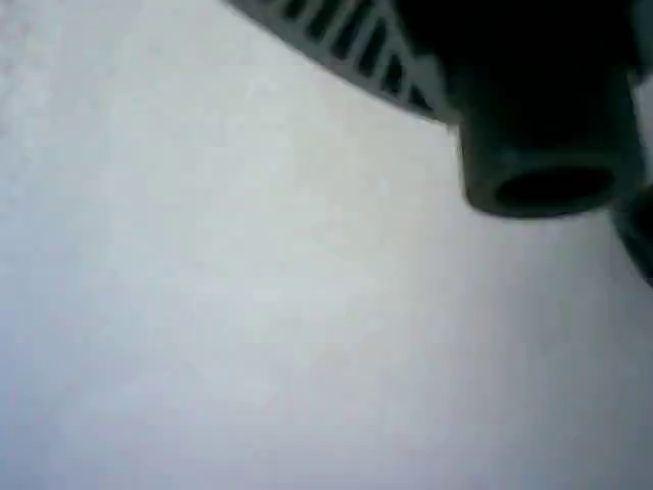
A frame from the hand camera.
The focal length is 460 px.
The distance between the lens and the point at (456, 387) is 0.185 metres.
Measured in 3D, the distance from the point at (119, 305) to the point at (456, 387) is 0.144 metres.
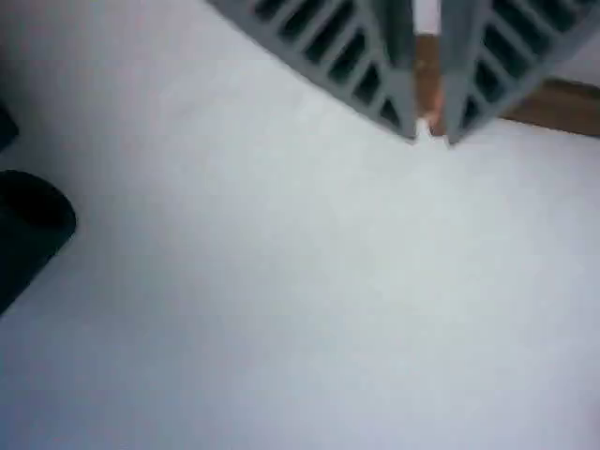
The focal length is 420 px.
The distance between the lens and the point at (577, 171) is 0.204 metres.
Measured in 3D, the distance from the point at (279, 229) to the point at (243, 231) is 0.018 metres.
